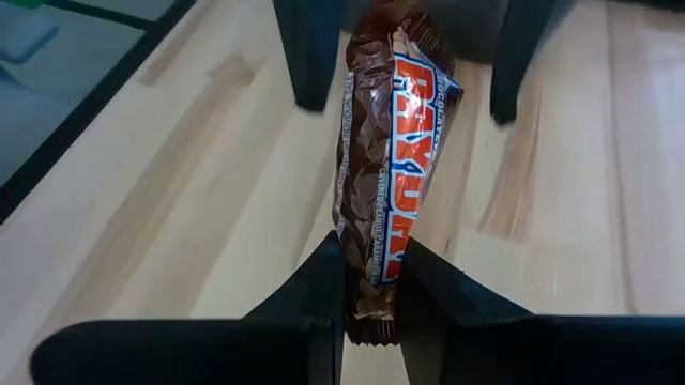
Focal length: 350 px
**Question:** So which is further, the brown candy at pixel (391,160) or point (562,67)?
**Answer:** point (562,67)

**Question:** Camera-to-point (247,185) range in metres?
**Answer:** 0.227

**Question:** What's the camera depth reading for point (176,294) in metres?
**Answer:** 0.193

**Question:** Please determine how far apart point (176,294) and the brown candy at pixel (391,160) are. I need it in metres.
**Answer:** 0.168

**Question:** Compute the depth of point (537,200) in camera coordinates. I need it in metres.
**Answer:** 0.223

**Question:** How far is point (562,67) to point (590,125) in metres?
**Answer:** 0.061

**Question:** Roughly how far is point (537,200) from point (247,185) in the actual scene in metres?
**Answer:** 0.189

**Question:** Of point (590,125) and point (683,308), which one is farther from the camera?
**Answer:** point (590,125)

